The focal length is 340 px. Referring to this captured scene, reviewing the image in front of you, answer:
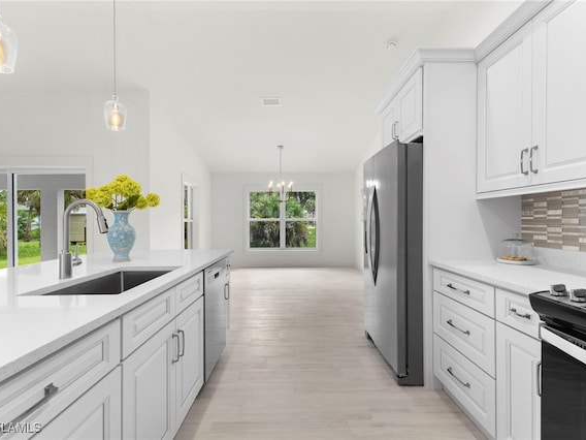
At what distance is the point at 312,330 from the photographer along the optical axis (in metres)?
3.58

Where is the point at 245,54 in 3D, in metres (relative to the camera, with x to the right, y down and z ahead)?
(-0.57, -1.97, 4.10)

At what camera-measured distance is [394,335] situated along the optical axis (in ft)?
8.00

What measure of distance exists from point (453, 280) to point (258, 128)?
4764mm

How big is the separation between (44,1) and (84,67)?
90 centimetres

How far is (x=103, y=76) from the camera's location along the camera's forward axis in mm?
4362

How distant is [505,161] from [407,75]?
3.42 ft

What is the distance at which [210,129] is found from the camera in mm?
6115

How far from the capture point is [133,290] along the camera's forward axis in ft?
4.45

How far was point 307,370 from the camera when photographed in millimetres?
2644

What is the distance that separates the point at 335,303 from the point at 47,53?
183 inches

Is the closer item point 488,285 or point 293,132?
point 488,285

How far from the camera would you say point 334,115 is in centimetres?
557

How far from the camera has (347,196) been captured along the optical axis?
27.7 feet

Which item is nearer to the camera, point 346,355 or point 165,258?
point 165,258

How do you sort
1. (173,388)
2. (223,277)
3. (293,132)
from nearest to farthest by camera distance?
(173,388) → (223,277) → (293,132)

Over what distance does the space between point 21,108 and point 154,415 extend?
503 centimetres

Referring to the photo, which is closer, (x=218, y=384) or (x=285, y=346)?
(x=218, y=384)

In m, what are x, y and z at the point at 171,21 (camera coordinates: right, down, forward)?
(-1.26, -2.06, 3.60)

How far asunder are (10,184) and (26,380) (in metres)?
5.42

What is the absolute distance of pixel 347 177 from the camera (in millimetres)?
8449

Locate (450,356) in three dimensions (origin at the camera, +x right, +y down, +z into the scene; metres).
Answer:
(0.98, 0.85, 2.11)

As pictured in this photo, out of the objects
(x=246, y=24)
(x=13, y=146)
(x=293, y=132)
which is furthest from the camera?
(x=293, y=132)
